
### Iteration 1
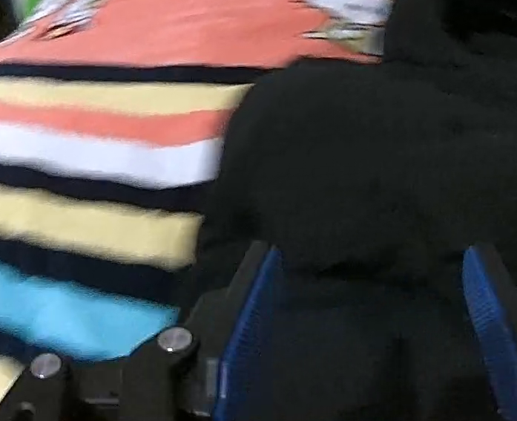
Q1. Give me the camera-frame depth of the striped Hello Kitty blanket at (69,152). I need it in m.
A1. ~0.422 meters.

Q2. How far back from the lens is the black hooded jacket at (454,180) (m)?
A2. ~0.283 meters.

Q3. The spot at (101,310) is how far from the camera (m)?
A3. ~0.319 meters.

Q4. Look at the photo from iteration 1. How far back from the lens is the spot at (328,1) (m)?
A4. ~0.595 meters.


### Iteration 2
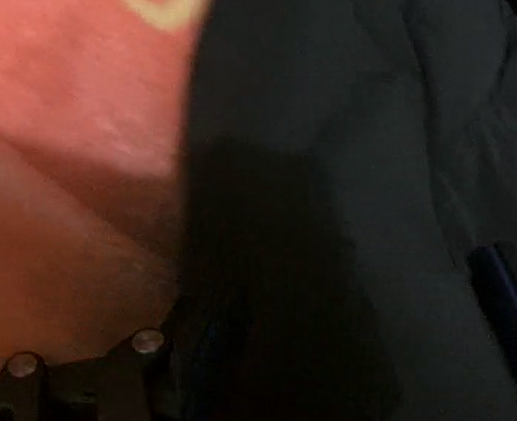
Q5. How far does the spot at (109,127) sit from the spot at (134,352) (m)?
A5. ~0.044 meters.

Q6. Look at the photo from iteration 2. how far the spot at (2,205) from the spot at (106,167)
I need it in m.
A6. ~0.024 meters.

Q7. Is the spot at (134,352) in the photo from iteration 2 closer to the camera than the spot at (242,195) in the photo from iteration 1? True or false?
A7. True.

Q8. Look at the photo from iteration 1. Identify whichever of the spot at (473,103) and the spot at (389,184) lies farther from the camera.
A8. The spot at (473,103).

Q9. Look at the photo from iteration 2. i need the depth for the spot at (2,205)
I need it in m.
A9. ~0.078 meters.

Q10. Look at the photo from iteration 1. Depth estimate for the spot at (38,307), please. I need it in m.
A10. ~0.328 meters.

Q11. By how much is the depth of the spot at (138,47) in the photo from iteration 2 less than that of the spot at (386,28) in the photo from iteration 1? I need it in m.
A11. 0.363 meters.

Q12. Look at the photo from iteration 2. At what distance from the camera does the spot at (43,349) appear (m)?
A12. ~0.083 meters.

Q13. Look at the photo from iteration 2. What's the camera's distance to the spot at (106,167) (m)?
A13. ~0.091 meters.

